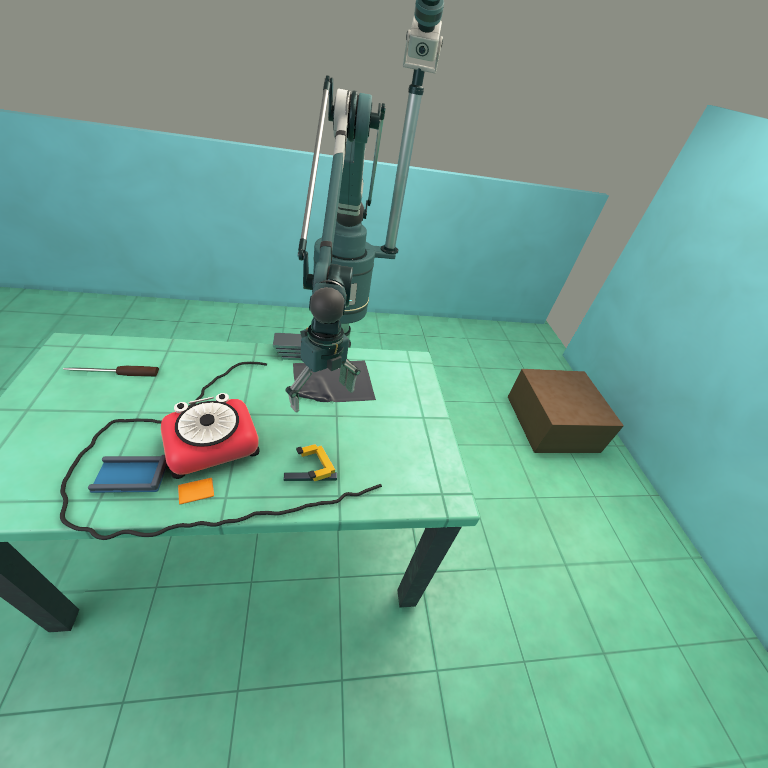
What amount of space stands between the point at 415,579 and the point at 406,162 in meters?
1.664

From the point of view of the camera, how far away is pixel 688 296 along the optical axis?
7.066 ft

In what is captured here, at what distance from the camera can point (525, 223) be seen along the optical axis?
2.880 metres

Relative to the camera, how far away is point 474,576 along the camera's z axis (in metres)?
1.782

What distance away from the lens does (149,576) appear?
1584mm

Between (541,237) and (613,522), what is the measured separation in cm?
203.3

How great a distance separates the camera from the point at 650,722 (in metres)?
1.479

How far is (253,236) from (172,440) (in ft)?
6.801

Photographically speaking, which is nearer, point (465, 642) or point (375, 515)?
point (375, 515)

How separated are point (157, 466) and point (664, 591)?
2228mm

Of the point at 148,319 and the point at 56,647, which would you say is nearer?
the point at 56,647

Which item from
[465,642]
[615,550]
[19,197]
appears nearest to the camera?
[465,642]

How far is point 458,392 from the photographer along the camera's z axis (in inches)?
105.77

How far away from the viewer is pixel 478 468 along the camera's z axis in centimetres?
223.5

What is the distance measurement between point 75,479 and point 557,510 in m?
2.083

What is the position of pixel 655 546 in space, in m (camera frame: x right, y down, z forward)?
(1.401, 0.839, 2.037)

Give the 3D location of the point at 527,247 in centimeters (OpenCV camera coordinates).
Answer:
(109.5, -104.2, 301.2)

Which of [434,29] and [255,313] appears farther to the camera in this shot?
[255,313]

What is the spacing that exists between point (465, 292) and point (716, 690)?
2.657 meters

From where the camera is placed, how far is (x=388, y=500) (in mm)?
1115

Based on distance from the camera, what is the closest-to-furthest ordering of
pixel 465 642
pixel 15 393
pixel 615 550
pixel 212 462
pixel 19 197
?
1. pixel 212 462
2. pixel 15 393
3. pixel 465 642
4. pixel 615 550
5. pixel 19 197

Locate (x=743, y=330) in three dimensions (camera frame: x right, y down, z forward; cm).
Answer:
(170.6, -25.4, 187.3)

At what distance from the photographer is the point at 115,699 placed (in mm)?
1303
